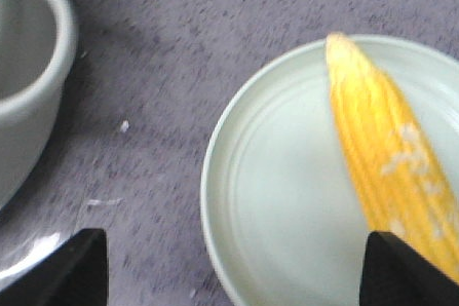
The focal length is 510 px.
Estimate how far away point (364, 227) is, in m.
0.300
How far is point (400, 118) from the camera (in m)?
0.270
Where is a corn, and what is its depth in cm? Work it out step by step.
Position in the image: (408, 199)
Endpoints: (360, 200), (438, 162)
Size in pixels = sqrt((438 - 360)**2 + (200 - 162)**2) = 87 px
Real size ~ 4.5 cm
Distance from the camera = focal length * real size / size in pixels = 510 * 4.5 / 87 = 26.4 cm
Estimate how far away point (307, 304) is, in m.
0.285
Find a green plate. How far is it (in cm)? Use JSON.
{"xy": [282, 218], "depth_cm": 29.8}
